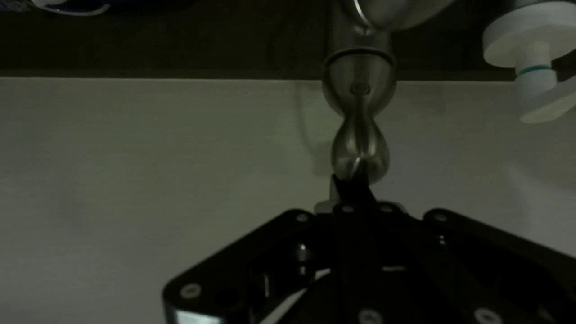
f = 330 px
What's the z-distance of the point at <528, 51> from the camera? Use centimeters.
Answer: About 21.9 cm from the camera.
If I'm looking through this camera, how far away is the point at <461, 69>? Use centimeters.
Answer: 29.7 cm from the camera.
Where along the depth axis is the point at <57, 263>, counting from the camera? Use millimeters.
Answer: Depth: 359 mm.
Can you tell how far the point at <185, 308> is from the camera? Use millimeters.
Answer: About 80 mm from the camera.
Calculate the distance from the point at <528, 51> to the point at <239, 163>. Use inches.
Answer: The distance is about 10.1 in.
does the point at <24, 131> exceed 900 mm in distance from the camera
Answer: no
